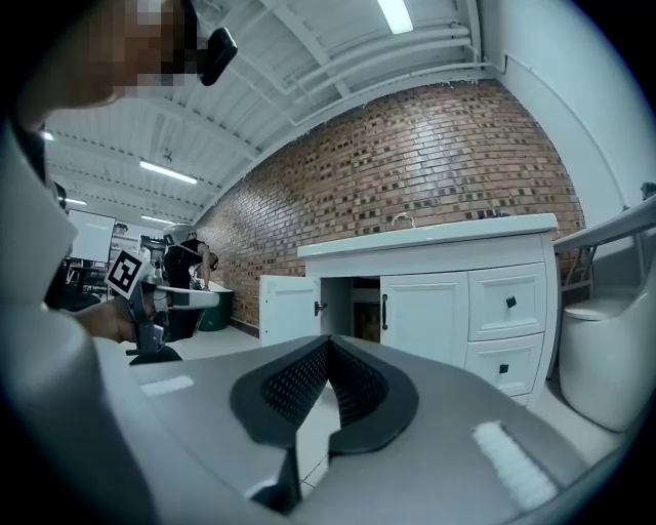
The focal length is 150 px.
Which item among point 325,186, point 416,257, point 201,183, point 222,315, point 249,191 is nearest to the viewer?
point 416,257

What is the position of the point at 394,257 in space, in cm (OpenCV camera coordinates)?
(22.2, -1.0, 50.8)

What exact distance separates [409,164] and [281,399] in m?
1.300

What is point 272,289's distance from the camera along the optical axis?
0.471 m

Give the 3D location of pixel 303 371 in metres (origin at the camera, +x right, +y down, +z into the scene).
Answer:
(-0.015, 0.064, 0.077)

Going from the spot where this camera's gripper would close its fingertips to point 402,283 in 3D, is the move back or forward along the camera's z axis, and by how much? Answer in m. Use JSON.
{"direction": "forward", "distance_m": 0.381}

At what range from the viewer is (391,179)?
1.000 m

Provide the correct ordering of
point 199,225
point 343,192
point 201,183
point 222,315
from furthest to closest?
1. point 199,225
2. point 201,183
3. point 222,315
4. point 343,192

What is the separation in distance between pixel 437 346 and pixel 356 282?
66.4cm

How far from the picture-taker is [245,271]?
1898mm

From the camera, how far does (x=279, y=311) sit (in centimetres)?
48.5

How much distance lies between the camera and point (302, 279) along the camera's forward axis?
1.957ft

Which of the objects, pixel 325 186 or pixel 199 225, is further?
pixel 199 225

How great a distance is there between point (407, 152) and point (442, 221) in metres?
0.602

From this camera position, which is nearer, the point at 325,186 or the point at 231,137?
the point at 325,186

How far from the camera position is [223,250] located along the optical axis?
7.915 ft

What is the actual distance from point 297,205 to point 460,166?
139.2 centimetres

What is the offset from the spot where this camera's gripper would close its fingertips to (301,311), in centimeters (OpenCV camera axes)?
(-9.8, 14.0, 46.4)

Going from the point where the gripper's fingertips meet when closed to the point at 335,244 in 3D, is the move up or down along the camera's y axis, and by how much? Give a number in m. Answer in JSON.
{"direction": "up", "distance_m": 0.116}

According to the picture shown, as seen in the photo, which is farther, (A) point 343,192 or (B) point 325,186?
(B) point 325,186

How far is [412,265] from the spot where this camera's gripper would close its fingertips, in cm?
46.5

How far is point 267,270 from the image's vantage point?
163.2 cm

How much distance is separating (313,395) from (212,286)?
310.9 centimetres

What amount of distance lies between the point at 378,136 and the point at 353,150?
25.2 centimetres

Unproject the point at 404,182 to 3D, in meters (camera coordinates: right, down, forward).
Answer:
(0.520, -0.547, 0.945)

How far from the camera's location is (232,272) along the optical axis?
6.985 ft

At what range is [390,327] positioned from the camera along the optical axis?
19.32 inches
